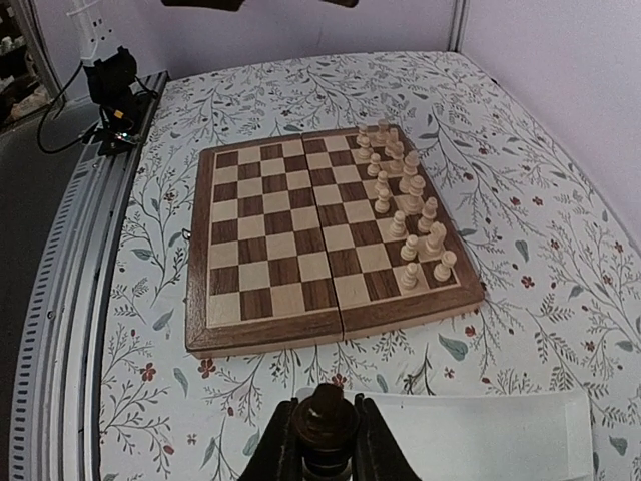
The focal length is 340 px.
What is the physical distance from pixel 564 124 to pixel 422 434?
0.566 metres

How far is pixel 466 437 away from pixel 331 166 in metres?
0.332

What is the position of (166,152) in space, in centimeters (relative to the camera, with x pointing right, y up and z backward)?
(-24.6, 13.5, -49.1)

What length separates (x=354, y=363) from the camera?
29.4cm

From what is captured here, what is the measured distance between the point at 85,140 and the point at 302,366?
58.8 centimetres

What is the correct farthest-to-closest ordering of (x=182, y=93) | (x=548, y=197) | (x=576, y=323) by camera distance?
(x=182, y=93) → (x=548, y=197) → (x=576, y=323)

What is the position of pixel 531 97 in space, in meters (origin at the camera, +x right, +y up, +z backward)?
(0.419, 0.282, -0.557)

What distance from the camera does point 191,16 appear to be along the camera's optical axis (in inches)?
24.08

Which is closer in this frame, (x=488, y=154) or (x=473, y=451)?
(x=473, y=451)

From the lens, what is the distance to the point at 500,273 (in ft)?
1.133

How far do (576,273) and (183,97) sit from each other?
28.27 inches

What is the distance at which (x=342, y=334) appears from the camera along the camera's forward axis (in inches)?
11.42

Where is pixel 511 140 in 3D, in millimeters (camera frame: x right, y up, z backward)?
(316, 162, -495)

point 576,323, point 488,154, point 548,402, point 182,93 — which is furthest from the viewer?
point 182,93

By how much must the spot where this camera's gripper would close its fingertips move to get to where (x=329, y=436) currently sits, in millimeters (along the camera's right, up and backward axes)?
(0, 6, 23)

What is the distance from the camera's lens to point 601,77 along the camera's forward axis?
37.5cm

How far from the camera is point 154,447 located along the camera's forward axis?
24.3 cm

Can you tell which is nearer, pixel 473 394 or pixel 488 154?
pixel 473 394

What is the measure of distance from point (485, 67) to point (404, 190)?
540 millimetres

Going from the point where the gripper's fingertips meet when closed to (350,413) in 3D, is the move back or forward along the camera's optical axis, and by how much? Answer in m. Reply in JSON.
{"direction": "back", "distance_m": 0.017}

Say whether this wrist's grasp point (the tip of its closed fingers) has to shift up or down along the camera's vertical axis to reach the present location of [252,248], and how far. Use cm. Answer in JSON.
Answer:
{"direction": "up", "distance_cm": 4.2}

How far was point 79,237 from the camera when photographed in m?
0.390

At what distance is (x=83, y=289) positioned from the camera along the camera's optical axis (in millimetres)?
343

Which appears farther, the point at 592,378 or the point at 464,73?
the point at 464,73

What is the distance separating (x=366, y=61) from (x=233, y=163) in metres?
0.429

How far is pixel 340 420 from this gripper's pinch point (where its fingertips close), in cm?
2.3

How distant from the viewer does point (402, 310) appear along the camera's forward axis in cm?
29.8
